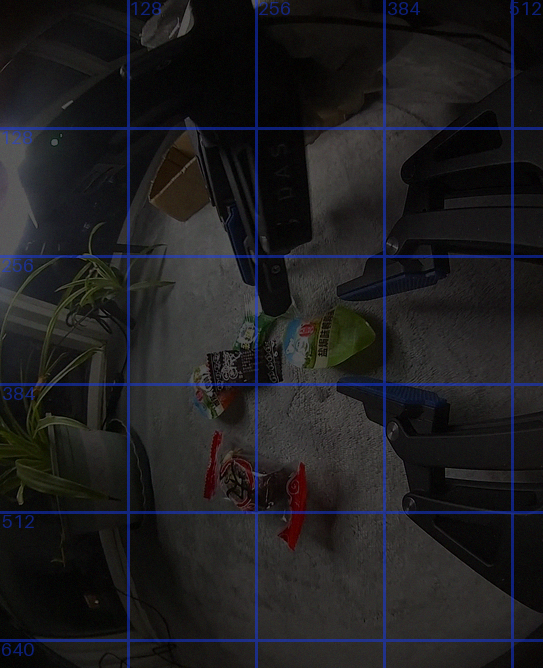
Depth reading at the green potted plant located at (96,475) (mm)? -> 186 mm
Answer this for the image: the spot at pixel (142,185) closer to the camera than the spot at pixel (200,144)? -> no
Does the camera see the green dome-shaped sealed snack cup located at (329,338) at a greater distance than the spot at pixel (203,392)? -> no
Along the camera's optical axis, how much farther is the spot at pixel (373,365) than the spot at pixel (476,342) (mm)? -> 32 mm
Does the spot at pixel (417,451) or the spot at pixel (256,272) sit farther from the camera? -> the spot at pixel (256,272)
